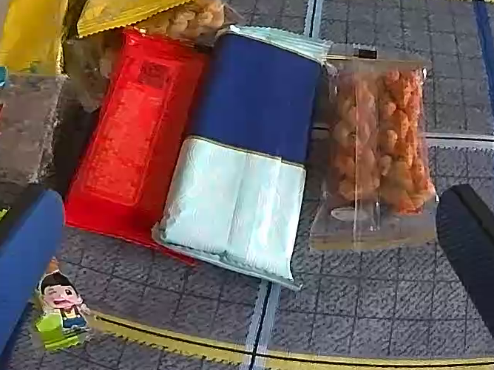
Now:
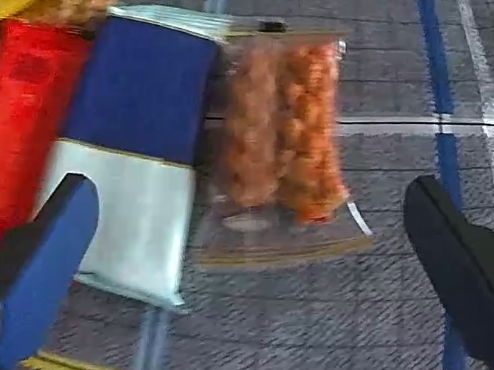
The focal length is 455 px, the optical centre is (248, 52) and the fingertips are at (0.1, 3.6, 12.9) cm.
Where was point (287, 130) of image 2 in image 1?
[385, 139]
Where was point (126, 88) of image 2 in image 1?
[247, 97]
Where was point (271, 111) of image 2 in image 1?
[372, 123]
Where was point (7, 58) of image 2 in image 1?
[128, 64]
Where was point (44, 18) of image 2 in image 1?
[161, 30]
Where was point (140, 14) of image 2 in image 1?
[254, 34]
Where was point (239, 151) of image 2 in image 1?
[345, 155]
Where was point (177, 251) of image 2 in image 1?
[292, 237]
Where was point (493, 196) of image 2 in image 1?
out of view
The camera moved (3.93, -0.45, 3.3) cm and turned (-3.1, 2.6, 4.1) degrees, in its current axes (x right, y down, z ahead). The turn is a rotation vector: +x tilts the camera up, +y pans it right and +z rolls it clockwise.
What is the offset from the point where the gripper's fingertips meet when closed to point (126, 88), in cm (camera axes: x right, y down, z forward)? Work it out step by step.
Match in image 1: (247, 97)
Lens distortion: small
Without the rotation = (247, 97) rotated by (3.1, -2.6, -4.1) degrees = (229, 73)
Disparity in x = 229 − 126 = 103 px
Pixels from centre = 229 − 248 = -19 px
Depth = (focal length × move right − pixels from centre × move ahead) / disparity = (455 × 3.93 − (-19) × 3.3) / 103 = (1788.15 − (-62.7)) / 103 = 1850.85 / 103 = 18.0 cm
Right of the camera ≈ -5.0 cm
Down from the camera ≈ 1.5 cm
Offset = (right, down, depth) − fingertips = (-5.0, 1.5, 18.0) − (0.1, 3.6, 12.9) = (-5.1, -2.1, 5.1) cm
Between the fingers? no
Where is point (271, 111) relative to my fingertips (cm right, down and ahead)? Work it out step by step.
Match in image 1: (372, 123)
Lens distortion: small
Without the rotation = (372, 123) rotated by (3.1, -2.6, -4.1) degrees = (353, 89)
Disparity in x = 353 − 271 = 82 px
Pixels from centre = 353 − 248 = 105 px
Depth = (focal length × move right − pixels from centre × move ahead) / disparity = (455 × 3.93 − 105 × 3.3) / 82 = (1788.15 − 346.5) / 82 = 1441.65 / 82 = 17.6 cm
Right of the camera = (x − centre x) × depth / focal length = (271 − 248) × 17.6 / 455 = 0.9 cm
Down from the camera = (y − centre y) × depth / focal length = (111 − 52) × 17.6 / 455 = 2.3 cm
Offset = (right, down, depth) − fingertips = (0.9, 2.3, 17.6) − (0.1, 3.6, 12.9) = (0.8, -1.3, 4.7) cm
Between the fingers? no
